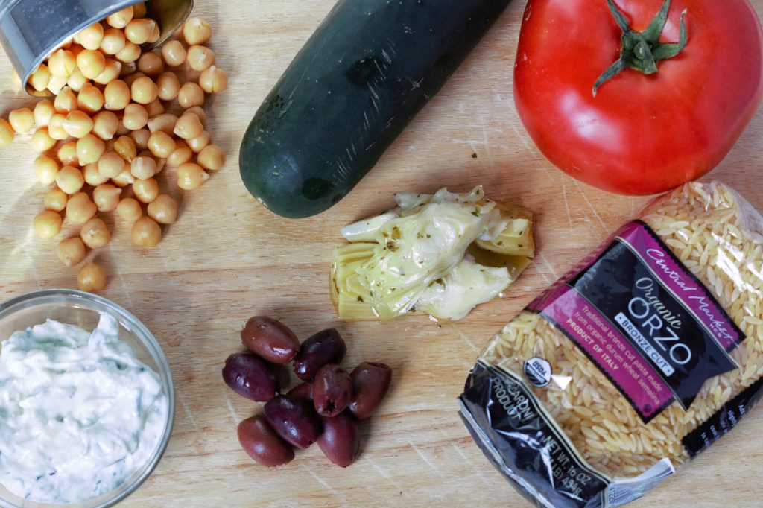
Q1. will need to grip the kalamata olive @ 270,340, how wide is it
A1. Around 1.5 cm, I'd say.

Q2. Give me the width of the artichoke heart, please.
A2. It measures about 5.1 cm.

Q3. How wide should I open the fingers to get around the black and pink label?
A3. My estimate is 6.1 cm.

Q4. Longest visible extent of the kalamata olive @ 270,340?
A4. 2.3 cm, roughly.

